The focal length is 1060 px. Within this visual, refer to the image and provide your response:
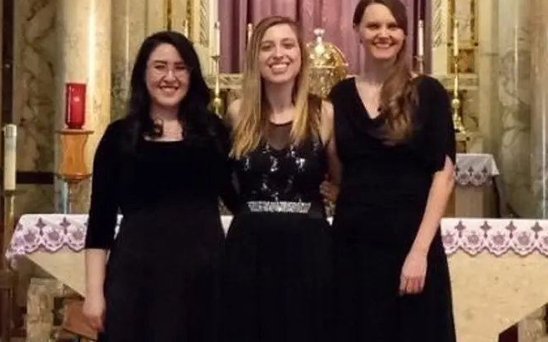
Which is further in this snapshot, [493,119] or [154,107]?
[493,119]

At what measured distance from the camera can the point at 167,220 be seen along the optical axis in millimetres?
3343

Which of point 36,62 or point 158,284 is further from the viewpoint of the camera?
point 36,62

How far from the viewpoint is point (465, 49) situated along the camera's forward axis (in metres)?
10.8

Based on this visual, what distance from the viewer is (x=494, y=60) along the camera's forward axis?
10.6 metres

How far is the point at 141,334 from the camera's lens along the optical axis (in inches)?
131

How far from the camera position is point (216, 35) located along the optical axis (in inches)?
423

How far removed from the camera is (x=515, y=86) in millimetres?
10097

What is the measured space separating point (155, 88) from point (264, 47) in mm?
369

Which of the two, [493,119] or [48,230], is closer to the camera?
[48,230]

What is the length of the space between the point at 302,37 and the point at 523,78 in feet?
23.1

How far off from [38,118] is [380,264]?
8503 millimetres

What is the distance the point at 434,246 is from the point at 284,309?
568 mm

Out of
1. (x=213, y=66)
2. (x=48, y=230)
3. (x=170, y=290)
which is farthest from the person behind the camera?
(x=213, y=66)

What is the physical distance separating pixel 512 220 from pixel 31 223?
7.68 ft

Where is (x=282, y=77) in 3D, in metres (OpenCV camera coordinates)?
(0.03, -0.29, 3.37)

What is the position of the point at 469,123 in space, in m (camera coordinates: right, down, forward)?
(1.94, -0.46, 10.68)

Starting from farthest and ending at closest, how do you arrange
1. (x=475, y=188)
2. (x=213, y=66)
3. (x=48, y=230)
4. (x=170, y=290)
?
(x=213, y=66) > (x=475, y=188) > (x=48, y=230) > (x=170, y=290)

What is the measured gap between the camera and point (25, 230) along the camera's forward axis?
5.24 meters

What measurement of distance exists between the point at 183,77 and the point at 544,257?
228cm

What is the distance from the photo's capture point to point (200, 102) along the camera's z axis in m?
3.44

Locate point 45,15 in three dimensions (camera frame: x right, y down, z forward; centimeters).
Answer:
(-248, -169, 1150)

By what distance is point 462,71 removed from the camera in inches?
422
